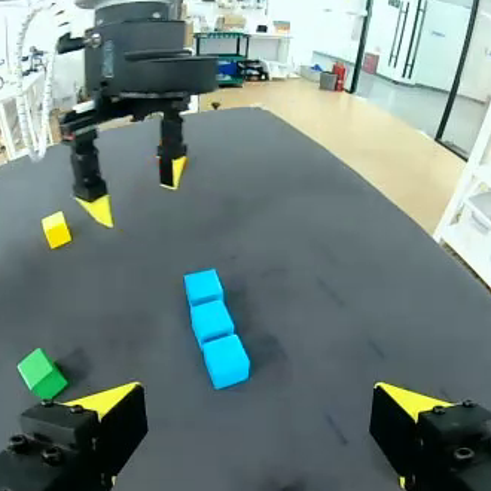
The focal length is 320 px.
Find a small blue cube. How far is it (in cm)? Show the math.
Pixel: (225, 356)
Edges: (218, 338), (234, 383)
Size in the image = sqrt((234 - 218)**2 + (383 - 338)**2) = 48 px
Actual size ~ 3.8 cm
Distance = focal length * actual size / size in the image = 320 * 3.8 / 48 = 25.3 cm
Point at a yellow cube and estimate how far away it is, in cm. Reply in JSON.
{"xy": [54, 225], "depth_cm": 32.1}
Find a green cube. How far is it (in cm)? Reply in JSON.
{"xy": [43, 378], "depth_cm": 20.0}
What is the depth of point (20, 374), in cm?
22.2
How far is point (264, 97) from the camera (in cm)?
314.4
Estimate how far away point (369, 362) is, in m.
0.280
